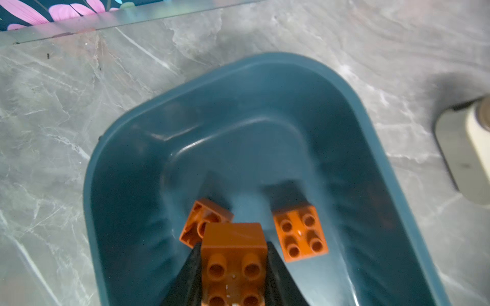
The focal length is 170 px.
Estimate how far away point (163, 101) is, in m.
0.101
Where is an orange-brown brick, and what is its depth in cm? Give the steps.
Pixel: (233, 247)
Edge pixels: (202, 264), (265, 264)
Apparent size = 265 - 202 = 63 px
True size ≈ 2.9 cm
Distance from the camera = focal length × true size / apparent size = 170 × 2.9 / 63 = 7.8 cm
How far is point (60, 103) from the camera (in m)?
0.195
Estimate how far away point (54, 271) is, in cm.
17.8
